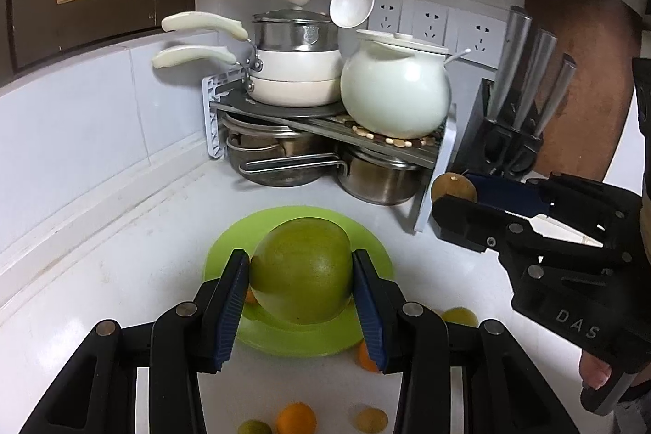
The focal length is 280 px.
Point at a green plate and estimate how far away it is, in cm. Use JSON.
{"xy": [270, 335], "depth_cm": 25.0}
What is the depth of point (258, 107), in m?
0.425
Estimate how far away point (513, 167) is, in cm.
27.1
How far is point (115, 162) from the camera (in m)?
0.373
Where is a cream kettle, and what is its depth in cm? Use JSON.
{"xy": [395, 84], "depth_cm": 30.2}
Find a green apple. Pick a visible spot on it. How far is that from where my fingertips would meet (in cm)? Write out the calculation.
Where the fingertips would meet: pixel (298, 257), depth ≈ 13.1 cm
Green apple: pixel (300, 275), depth ≈ 10.3 cm
Ahead = object depth − fingertip depth = 10.3 − 13.1 = -2.8 cm
Right of the fingertips ≈ 0.1 cm
Down from the fingertips ≈ 0.0 cm
Straight-line distance = √(ahead² + right² + down²) = √((-2.8)² + 0.1² + 0.0²) = 2.8 cm
